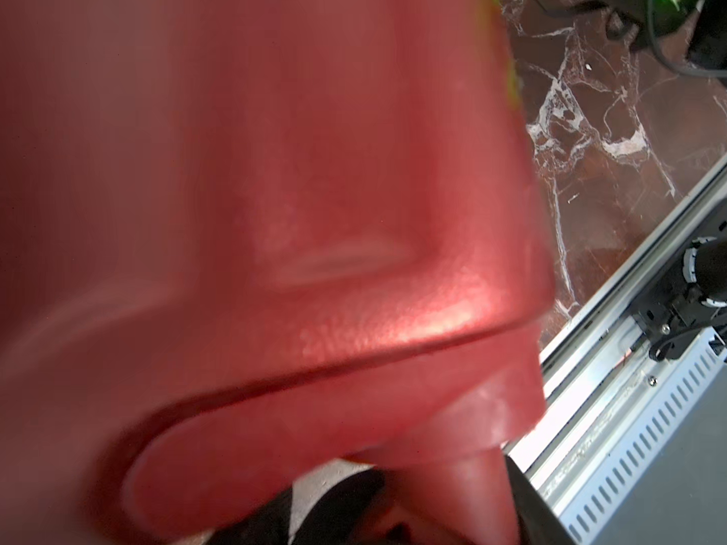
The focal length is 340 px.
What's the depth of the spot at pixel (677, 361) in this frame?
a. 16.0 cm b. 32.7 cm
b

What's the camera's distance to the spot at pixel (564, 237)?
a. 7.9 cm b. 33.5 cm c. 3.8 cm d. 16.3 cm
b

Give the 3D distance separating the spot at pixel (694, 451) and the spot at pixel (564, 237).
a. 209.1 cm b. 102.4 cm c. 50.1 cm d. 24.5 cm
d

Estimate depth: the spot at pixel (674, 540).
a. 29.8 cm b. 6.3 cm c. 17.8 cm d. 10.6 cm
a

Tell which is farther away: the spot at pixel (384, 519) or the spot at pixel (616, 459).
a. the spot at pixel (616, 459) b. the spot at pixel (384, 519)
a

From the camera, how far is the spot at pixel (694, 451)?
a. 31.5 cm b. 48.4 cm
a

